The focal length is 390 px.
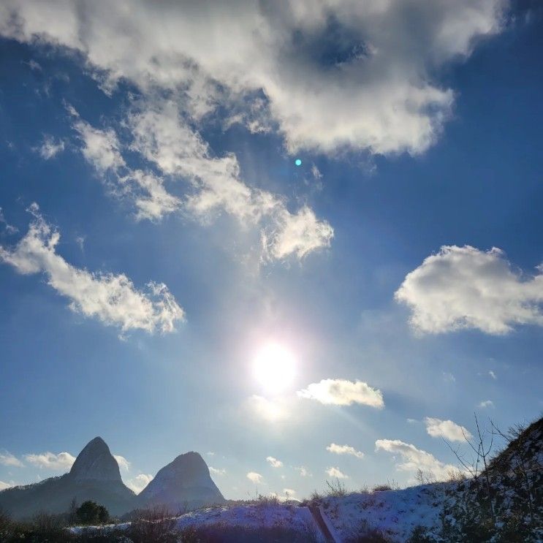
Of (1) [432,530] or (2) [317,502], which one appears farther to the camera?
(2) [317,502]

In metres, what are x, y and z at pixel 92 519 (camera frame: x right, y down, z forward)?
(-17.42, 24.10, 38.28)

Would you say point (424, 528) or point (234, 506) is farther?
point (234, 506)

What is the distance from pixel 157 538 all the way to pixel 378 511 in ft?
54.2

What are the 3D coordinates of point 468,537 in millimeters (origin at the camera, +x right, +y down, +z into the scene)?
(12013, 16255, 24047)

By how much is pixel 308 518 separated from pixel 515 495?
1521 centimetres

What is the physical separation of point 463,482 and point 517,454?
447 centimetres

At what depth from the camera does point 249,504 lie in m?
33.5

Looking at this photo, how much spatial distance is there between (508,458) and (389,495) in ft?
31.3

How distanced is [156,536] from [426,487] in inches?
828

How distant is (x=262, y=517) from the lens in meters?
30.7

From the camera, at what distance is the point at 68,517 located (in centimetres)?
4897

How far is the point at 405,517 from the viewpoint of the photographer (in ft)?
94.2

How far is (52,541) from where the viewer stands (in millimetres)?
25156

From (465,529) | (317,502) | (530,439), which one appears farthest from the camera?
(317,502)

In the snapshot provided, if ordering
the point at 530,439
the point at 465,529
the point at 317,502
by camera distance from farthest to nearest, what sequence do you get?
the point at 317,502, the point at 530,439, the point at 465,529

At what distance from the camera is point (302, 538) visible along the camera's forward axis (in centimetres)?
2891

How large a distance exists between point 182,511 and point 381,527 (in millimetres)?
18297

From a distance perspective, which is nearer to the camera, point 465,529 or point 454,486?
point 465,529

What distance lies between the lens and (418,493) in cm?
3125

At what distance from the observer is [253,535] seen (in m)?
28.9

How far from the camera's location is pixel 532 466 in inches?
1016

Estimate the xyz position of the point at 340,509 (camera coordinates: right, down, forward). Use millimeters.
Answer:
(5690, 19672, 32594)
